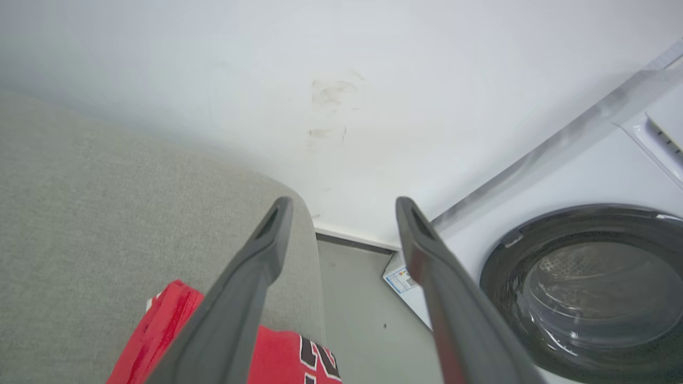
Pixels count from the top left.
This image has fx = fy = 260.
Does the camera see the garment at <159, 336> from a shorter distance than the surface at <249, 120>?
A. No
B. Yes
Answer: B.
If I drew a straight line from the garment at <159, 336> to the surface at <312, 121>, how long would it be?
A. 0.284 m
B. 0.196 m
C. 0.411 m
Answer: C.
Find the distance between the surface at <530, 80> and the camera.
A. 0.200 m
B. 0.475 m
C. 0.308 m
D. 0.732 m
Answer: B.
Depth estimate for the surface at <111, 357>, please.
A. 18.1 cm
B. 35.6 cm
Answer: A.
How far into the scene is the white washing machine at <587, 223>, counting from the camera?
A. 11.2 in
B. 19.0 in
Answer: B.
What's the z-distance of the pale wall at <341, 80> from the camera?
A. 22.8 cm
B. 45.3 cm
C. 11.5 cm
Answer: B.
